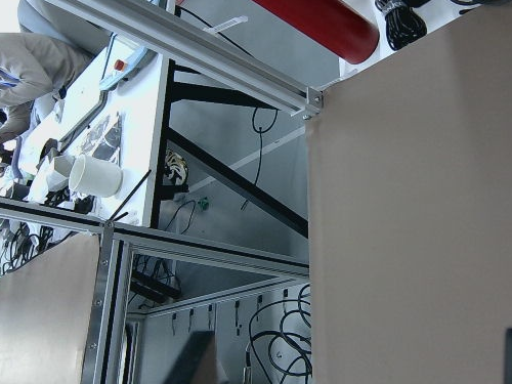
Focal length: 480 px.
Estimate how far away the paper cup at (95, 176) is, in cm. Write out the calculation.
Real size ≈ 8.0 cm
Edge pixels: (91, 195), (99, 160)
Size in the image = √((99 - 91)² + (195 - 160)²) = 36 px
Depth = focal length · real size / size in the image = 480 · 8.0 / 36 = 106.7 cm
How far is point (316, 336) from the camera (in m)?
0.524
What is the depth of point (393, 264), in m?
0.472
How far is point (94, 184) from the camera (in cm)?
105.9
